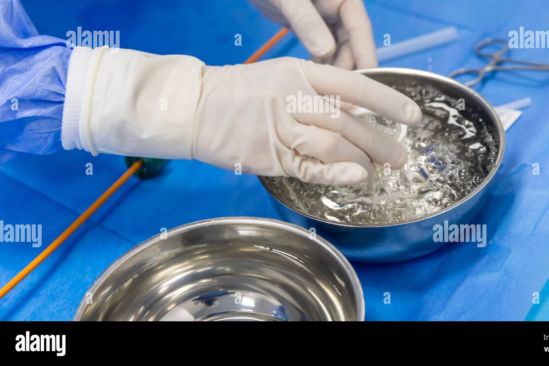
| the white knit cuff at (78, 98) observed depth | 66.5 centimeters |
| the white plastic tube at (416, 43) observed depth | 87.9 centimeters |
| the stainless steel bowl at (229, 277) observed depth | 68.2 centimeters |
| the white latex glove at (230, 114) observed depth | 67.1 centimeters |
| the surgical scissors at (521, 66) observed depth | 84.2 centimeters |
